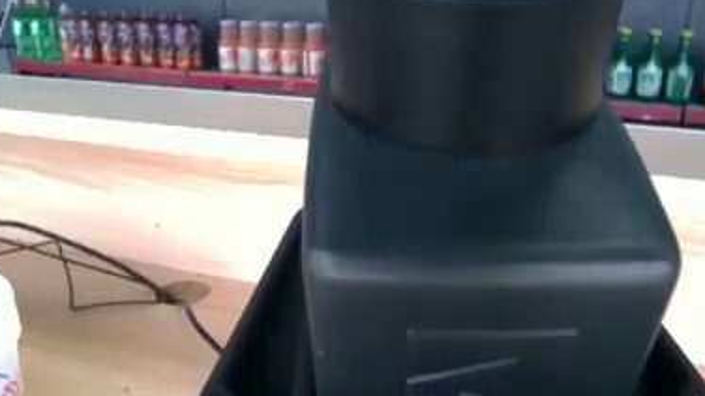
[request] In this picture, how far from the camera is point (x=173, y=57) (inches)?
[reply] approximately 78.2 inches
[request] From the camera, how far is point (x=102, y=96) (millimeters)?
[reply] approximately 522 millimeters
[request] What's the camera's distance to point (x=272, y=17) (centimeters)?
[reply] approximately 202.3 centimeters
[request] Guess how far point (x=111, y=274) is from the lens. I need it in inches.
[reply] approximately 21.9 inches
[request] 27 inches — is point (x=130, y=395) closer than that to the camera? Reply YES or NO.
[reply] YES
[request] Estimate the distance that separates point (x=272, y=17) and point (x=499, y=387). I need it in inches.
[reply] approximately 81.2 inches
